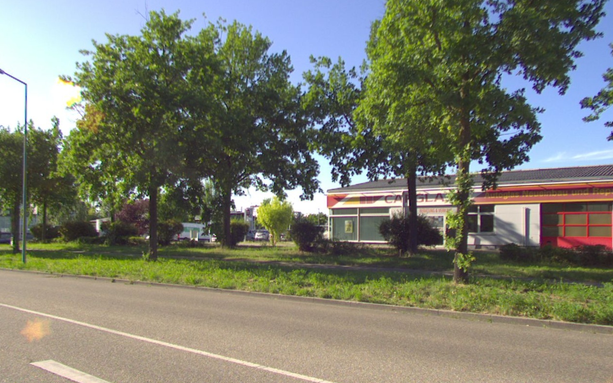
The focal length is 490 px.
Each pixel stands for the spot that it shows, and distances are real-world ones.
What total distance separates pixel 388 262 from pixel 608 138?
8.82m

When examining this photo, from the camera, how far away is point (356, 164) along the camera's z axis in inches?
972

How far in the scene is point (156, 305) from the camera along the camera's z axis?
10519 mm

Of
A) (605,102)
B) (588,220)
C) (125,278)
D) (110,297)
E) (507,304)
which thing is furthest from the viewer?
(588,220)

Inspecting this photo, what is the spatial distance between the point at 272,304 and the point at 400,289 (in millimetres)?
3092

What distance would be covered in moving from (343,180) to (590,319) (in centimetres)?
1673

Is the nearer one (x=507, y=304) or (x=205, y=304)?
(x=507, y=304)

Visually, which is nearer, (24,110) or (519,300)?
(519,300)

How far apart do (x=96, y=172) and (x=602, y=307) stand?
19.0 metres

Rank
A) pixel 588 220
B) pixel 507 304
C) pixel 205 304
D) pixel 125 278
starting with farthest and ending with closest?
1. pixel 588 220
2. pixel 125 278
3. pixel 205 304
4. pixel 507 304

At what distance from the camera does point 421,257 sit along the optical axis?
21.3 m

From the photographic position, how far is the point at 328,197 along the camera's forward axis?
37479mm

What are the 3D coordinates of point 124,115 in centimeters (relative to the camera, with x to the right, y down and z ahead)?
(-623, -252, 1647)

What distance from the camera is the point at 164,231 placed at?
33.2 meters

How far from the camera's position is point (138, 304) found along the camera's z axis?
417 inches

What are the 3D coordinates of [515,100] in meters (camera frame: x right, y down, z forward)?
(4.77, -2.00, 11.65)

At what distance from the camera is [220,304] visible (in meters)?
11.2

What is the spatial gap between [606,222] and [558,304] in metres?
21.6

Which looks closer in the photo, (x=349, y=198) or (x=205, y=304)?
(x=205, y=304)

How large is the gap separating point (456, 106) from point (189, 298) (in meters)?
8.14

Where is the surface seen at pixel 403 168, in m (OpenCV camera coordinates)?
(3.95, -0.91, 20.47)

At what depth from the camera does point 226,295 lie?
13007mm

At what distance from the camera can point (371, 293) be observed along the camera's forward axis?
11.6m
